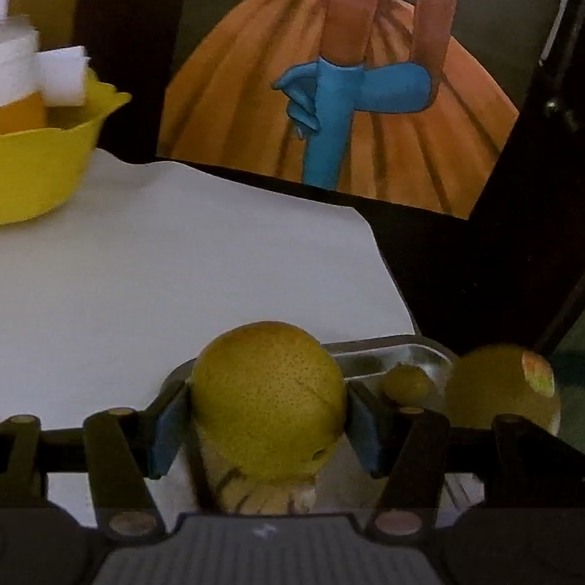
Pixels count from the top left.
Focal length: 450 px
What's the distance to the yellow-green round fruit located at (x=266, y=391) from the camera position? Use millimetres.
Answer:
138
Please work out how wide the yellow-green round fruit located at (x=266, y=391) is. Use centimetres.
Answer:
5.1
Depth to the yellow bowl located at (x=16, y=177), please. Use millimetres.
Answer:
288
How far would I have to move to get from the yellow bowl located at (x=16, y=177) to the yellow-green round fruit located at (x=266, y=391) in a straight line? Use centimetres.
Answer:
26.1
